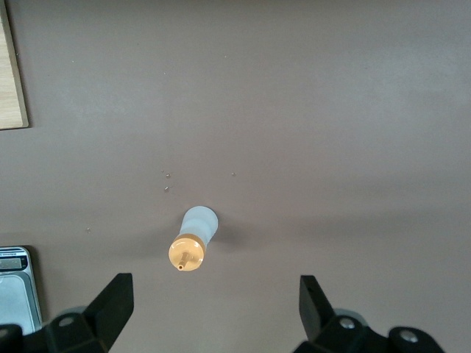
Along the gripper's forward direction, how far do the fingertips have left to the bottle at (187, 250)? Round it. 0.25 meters from the fingertips.
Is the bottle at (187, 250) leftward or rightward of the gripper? From what I can see, left.
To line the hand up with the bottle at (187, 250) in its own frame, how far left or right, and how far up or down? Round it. Move the gripper 0.06 meters to the left and 0.08 meters down.
